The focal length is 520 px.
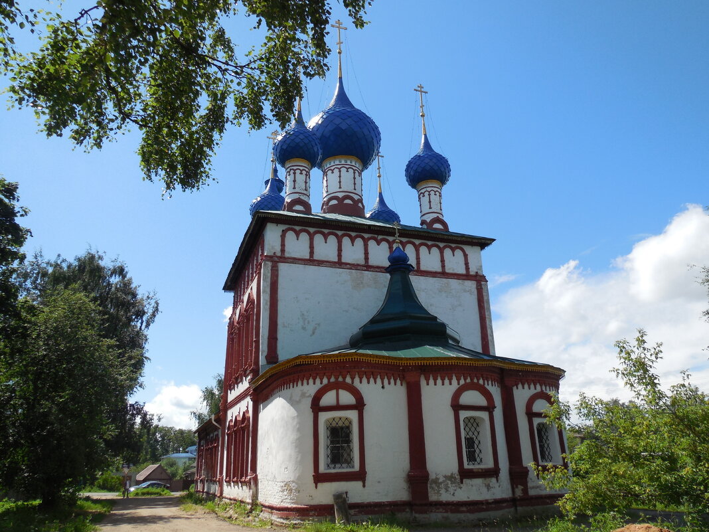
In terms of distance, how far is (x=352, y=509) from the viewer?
1003 centimetres

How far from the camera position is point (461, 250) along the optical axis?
1686cm

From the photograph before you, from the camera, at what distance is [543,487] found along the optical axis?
1121 centimetres

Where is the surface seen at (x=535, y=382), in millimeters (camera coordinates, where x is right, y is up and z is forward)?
(4238, -2722, 12102)

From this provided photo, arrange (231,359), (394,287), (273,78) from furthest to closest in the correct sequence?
(231,359) > (394,287) > (273,78)

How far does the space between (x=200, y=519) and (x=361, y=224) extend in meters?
9.38

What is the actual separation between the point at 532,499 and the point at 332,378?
4961mm

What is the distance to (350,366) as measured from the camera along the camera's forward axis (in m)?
10.9

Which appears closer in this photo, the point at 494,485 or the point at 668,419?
the point at 668,419

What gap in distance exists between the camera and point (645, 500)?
241 inches

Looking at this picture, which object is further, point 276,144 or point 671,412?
point 276,144

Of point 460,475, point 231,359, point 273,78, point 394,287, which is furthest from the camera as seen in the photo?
point 231,359

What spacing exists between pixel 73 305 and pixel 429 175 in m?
13.4

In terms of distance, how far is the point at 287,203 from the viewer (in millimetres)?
18922

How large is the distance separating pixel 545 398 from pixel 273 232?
8.35 metres

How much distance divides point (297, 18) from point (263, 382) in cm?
854

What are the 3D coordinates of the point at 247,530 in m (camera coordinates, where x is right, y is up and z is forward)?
(-2.19, -5.42, 10.59)

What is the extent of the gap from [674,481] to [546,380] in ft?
21.2

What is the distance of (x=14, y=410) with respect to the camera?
1398cm

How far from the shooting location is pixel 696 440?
580 cm

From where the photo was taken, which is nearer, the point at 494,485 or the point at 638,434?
the point at 638,434

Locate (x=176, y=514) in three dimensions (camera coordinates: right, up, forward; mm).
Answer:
(-5683, -7916, 16469)

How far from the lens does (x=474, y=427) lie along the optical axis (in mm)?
11273
